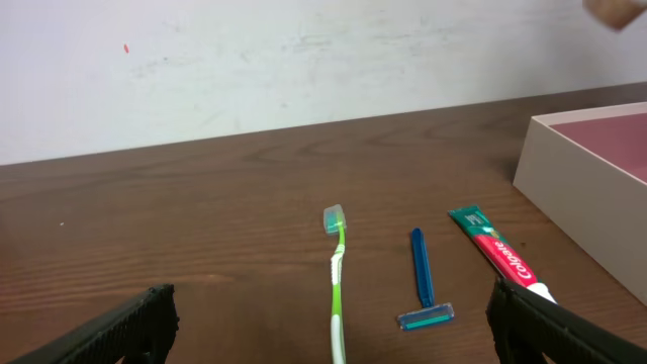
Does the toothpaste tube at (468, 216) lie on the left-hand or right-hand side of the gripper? For the toothpaste tube at (468, 216), it's right.
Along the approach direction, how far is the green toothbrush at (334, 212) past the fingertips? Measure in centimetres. That'd be 25 cm.
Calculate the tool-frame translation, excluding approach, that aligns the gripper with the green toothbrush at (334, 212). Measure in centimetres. It's 1 cm right and 12 cm down in the gripper's frame.
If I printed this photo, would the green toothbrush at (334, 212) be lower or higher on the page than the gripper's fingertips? In the photo, the green toothbrush at (334, 212) appears higher than the gripper's fingertips.
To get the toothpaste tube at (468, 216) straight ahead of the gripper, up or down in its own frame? For pointing at the toothpaste tube at (468, 216), the required vertical shift in the gripper frame is down.
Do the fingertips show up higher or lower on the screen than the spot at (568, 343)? In the picture, the fingertips appear higher than the spot at (568, 343).
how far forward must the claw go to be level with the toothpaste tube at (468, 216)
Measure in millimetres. Roughly 229 mm.
